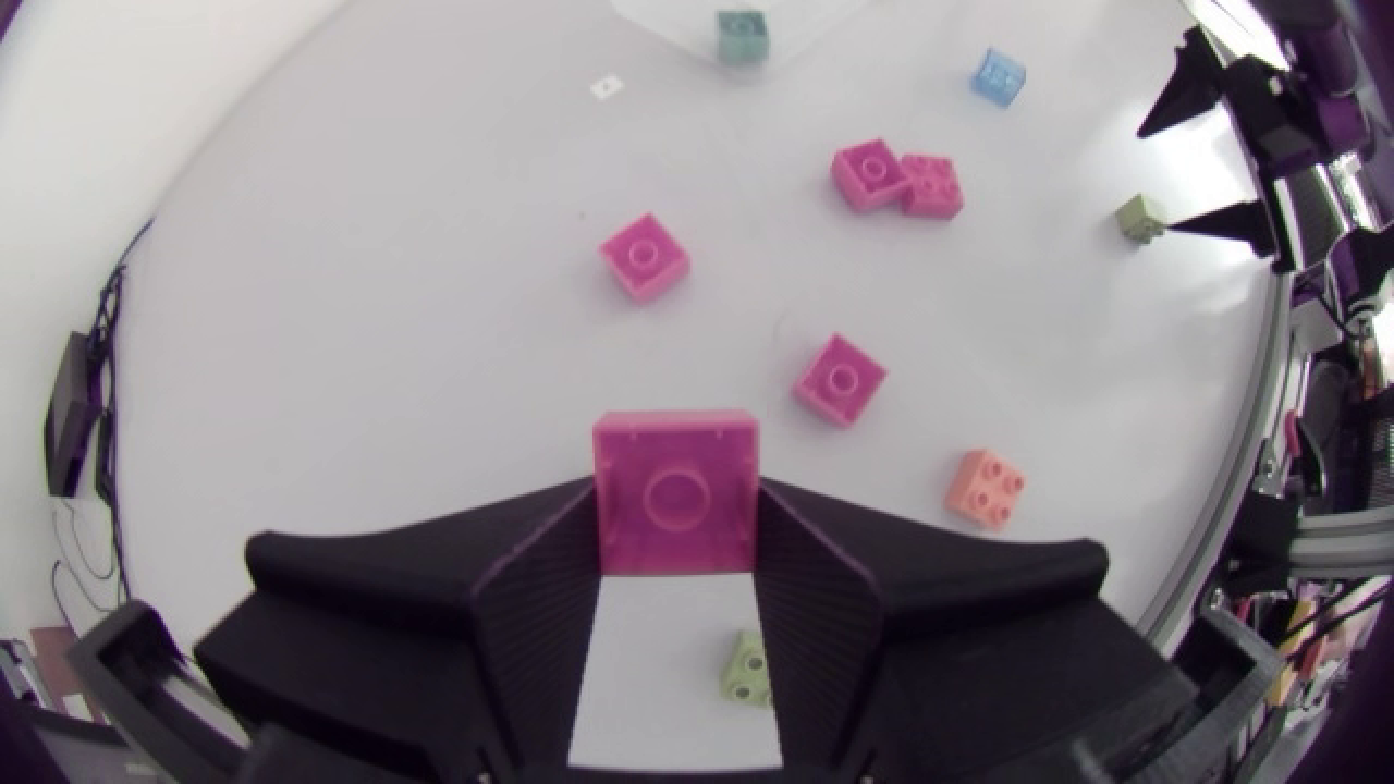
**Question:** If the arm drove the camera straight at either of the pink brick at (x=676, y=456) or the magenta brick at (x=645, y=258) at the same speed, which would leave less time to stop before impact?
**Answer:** the pink brick

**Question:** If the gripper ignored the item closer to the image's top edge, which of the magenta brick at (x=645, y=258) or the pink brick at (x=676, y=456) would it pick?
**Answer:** the pink brick

